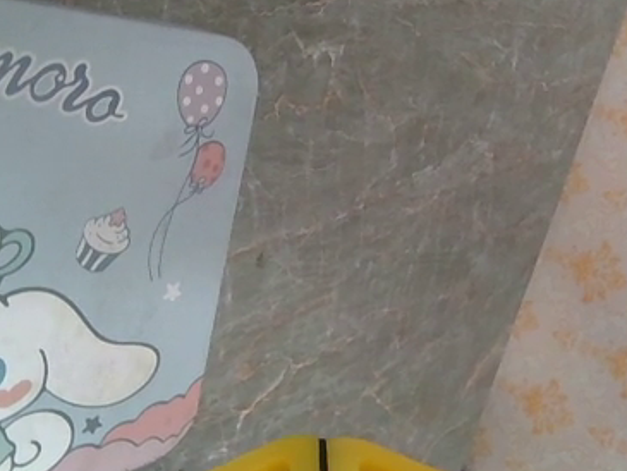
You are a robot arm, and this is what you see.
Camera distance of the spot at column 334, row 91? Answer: 12.7 inches.
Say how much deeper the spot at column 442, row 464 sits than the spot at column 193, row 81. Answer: 17.2 inches.
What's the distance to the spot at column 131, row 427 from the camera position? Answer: 7.7 inches.
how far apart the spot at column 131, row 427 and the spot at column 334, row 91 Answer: 7.4 inches.
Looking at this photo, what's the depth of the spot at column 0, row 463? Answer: 6.6 inches.
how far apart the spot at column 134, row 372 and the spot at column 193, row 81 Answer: 3.2 inches.
